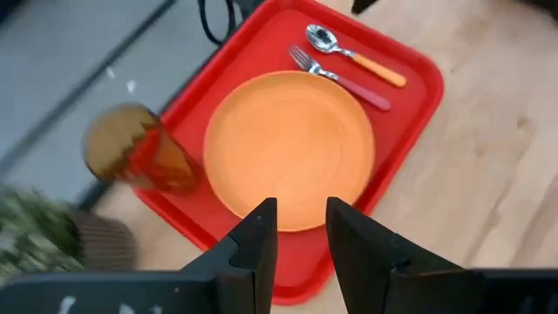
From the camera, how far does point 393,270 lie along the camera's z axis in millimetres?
60

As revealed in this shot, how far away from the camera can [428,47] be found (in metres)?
0.488

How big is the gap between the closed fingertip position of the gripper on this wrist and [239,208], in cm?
30.4

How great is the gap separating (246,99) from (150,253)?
0.911 feet

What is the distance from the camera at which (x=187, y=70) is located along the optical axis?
146.7 centimetres

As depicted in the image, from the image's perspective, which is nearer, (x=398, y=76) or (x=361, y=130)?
(x=361, y=130)

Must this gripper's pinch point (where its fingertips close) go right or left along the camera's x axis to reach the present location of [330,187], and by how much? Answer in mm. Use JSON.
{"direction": "right", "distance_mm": 63}

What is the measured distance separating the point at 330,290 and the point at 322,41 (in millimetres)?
400

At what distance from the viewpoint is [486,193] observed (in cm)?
40.9

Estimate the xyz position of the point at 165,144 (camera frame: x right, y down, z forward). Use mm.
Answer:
(-129, -17, 313)

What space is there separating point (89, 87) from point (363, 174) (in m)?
1.630

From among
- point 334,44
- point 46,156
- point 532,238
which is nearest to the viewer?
point 532,238

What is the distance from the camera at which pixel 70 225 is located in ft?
1.024

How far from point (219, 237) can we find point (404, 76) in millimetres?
396

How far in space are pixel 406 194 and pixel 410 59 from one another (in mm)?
226

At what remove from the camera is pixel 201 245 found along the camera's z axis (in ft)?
1.298

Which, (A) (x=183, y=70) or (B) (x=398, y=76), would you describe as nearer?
(B) (x=398, y=76)

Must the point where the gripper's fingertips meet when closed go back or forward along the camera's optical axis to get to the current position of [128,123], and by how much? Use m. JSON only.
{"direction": "forward", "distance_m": 0.223}

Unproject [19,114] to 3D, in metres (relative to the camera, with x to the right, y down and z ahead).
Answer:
(-1.393, -0.237, 1.486)

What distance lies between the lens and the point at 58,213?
0.292 metres

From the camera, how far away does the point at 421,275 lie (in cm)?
5.1

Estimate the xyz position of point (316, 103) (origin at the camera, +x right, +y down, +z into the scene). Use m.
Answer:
(0.056, -0.090, 0.453)

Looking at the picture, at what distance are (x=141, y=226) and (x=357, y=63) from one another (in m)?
0.443

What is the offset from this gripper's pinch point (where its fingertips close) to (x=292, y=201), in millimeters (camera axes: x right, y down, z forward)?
(6, 42, 306)

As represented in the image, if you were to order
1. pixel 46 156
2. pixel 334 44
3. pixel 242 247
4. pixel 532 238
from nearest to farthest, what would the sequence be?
1. pixel 242 247
2. pixel 532 238
3. pixel 334 44
4. pixel 46 156

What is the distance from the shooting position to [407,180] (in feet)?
1.387

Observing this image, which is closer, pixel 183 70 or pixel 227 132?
pixel 227 132
